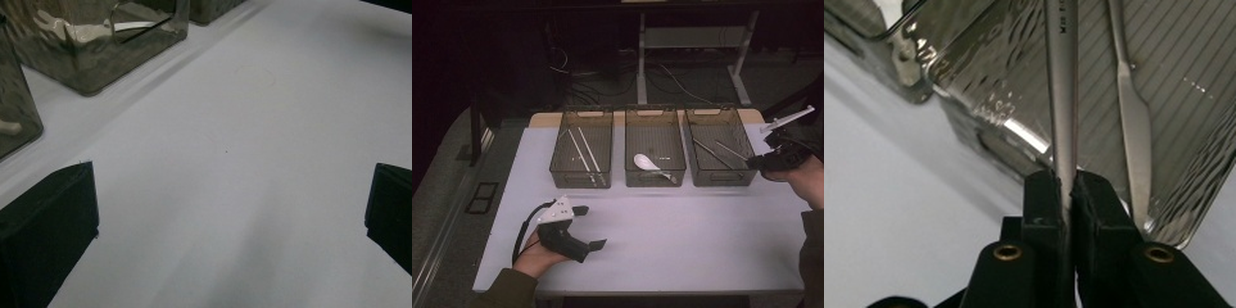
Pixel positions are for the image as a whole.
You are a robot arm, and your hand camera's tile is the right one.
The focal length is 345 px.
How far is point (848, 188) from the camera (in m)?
0.237
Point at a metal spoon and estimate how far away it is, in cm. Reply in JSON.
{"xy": [1061, 77], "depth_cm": 8.5}
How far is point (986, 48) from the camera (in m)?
0.214
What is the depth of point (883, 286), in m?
0.218
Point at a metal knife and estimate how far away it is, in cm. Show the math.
Position in the image: (1132, 117)
Edge pixels: (1119, 107), (1144, 104)
Size in the image = √((1144 - 1119)² + (107 - 104)²) = 25 px
Actual size ≈ 1.9 cm
Depth = focal length · actual size / size in the image = 345 · 1.9 / 25 = 26.2 cm
